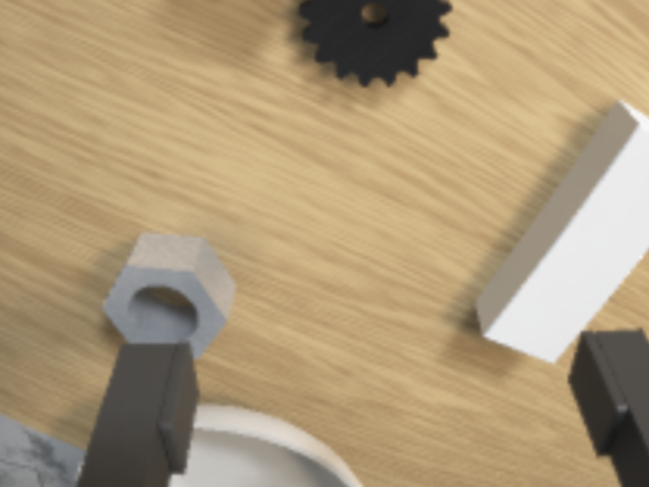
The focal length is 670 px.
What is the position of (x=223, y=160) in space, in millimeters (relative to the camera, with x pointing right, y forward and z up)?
(-32, 213, 26)

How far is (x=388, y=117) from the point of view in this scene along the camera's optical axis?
202mm

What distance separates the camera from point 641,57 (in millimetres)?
187

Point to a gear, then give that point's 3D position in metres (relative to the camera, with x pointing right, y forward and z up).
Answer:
(375,39), at (0.014, 0.182, 0.057)

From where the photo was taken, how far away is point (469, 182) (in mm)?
213

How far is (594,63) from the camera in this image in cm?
18.9

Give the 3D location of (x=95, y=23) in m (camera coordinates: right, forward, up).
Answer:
(-0.070, 0.189, 0.066)

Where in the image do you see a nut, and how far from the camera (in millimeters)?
(179, 270), 212 millimeters

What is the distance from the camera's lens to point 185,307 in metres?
0.245

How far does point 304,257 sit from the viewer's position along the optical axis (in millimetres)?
232

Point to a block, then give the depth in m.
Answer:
[588,235], 0.198 m

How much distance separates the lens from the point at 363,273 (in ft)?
0.769

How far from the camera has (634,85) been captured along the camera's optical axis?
192 millimetres
